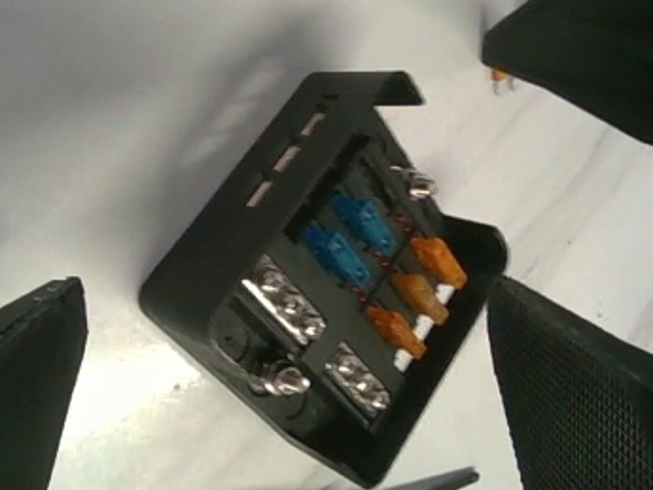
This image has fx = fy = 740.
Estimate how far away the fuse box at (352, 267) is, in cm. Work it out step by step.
Actual size ≈ 8.2 cm
Edges: (246, 402), (425, 176)
Apparent size = √((425 − 246)² + (402 − 176)²) = 288 px
Depth = focal length × actual size / apparent size = 740 × 8.2 / 288 = 21.1 cm
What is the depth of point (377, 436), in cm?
21.3
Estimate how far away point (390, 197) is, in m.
0.206
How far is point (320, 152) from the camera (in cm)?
18.4
